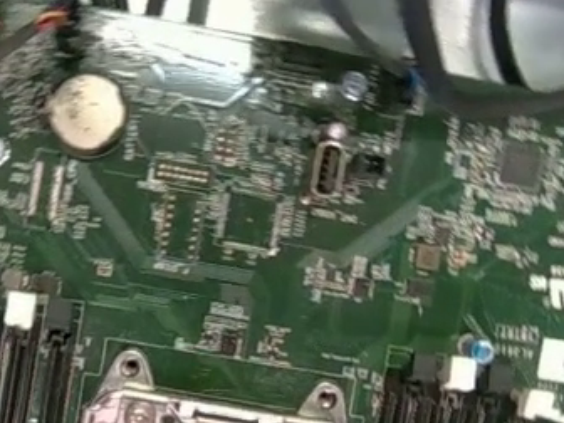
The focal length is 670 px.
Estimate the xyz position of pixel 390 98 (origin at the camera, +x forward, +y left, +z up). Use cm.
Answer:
(20.0, -3.0, 3.2)

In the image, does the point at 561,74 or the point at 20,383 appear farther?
the point at 561,74

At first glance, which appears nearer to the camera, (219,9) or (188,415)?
(188,415)

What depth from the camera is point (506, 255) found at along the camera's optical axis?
7.96 inches

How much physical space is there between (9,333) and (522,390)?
0.141 metres

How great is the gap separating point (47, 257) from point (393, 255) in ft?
0.321

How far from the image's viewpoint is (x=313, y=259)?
7.55 inches

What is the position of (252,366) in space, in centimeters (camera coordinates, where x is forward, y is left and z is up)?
(18.6, 0.8, -4.4)

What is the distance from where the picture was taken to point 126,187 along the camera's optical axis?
0.184 meters

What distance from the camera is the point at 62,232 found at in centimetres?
18.0

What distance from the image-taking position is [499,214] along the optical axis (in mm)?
203

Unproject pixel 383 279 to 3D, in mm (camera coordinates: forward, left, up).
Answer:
(195, -29, -20)

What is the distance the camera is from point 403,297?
19.6 centimetres

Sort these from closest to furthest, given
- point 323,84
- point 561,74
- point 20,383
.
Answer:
point 20,383 → point 323,84 → point 561,74

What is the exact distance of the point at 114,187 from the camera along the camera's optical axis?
183 millimetres

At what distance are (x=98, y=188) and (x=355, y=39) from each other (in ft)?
0.293

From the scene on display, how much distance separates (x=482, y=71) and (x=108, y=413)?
15.2cm

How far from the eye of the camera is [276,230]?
7.51 inches

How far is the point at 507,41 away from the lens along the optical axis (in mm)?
209

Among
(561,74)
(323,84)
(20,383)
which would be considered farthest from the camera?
(561,74)

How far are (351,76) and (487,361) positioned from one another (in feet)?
0.289

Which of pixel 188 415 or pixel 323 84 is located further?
pixel 323 84

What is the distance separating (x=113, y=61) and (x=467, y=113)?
0.320 feet
